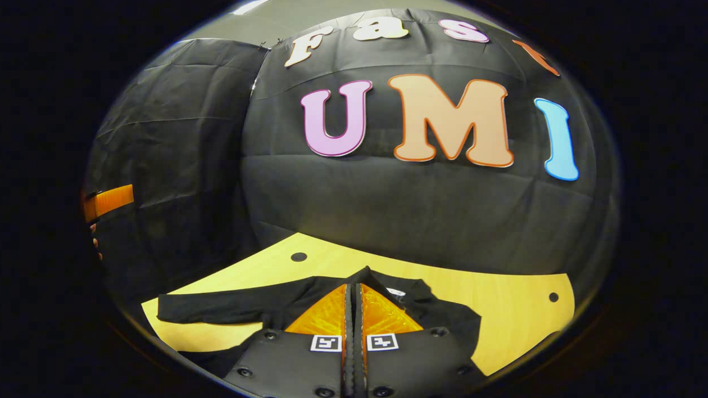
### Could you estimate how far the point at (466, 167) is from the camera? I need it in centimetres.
43

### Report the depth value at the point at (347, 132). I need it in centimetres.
59

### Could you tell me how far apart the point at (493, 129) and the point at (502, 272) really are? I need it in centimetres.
49

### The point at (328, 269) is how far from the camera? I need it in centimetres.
50

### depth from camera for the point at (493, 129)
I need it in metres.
0.36

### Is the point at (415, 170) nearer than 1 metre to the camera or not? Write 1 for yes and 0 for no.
1

